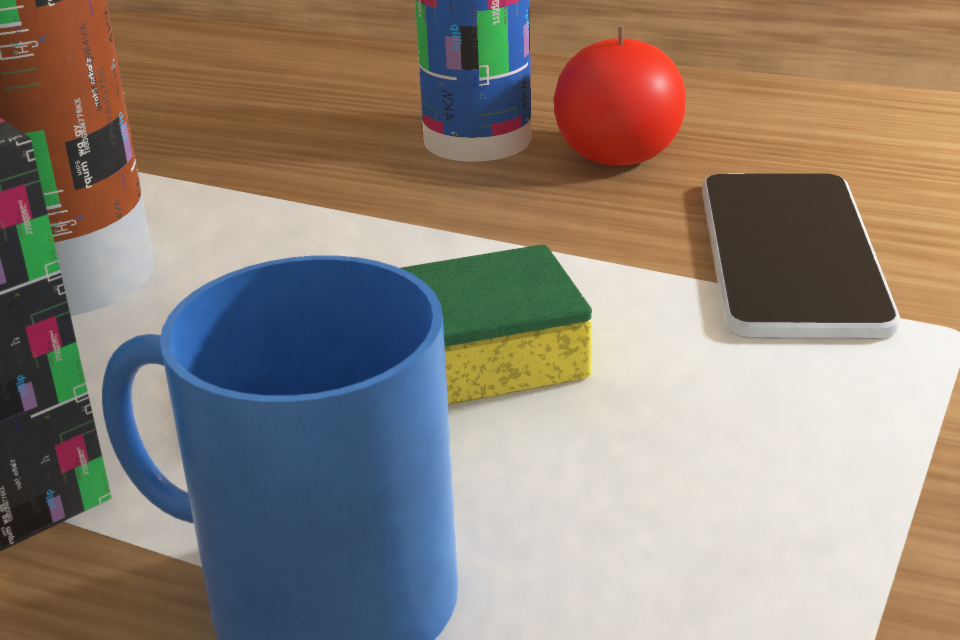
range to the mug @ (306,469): 386 mm.
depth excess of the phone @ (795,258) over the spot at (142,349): 214 mm.
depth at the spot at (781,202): 698 mm.
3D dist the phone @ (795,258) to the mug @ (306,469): 338 mm.
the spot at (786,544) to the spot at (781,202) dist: 264 mm.
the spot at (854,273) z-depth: 631 mm.
